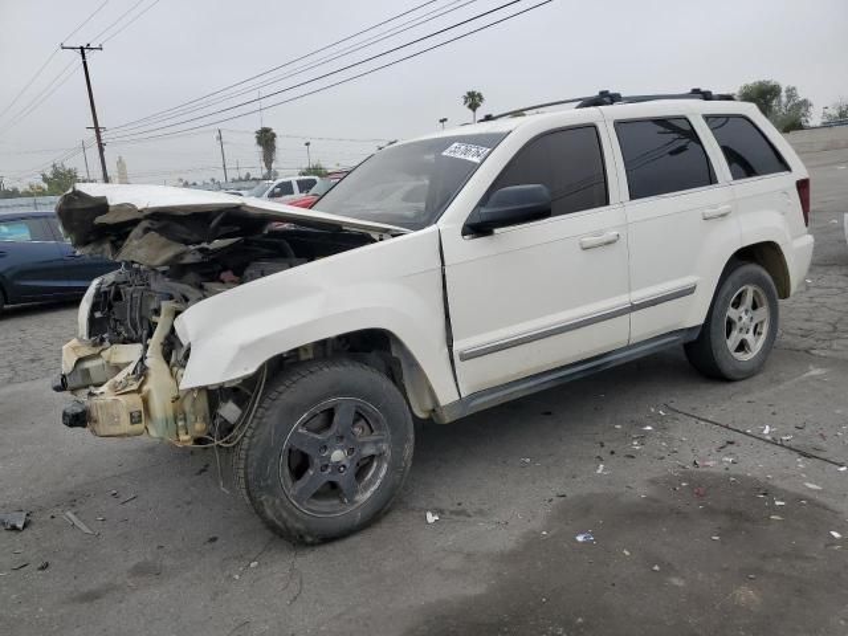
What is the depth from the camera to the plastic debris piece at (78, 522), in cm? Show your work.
Edges: (66, 510), (93, 535)
Physical span parallel to the image plane: about 19.6 cm
Apparent span = sqrt((93 - 66)^2 + (535 - 510)^2) = 37 px
Focal length: about 690 px
Distance from the camera = focal length * physical span / apparent span = 690 * 19.6 / 37 = 365.5 cm
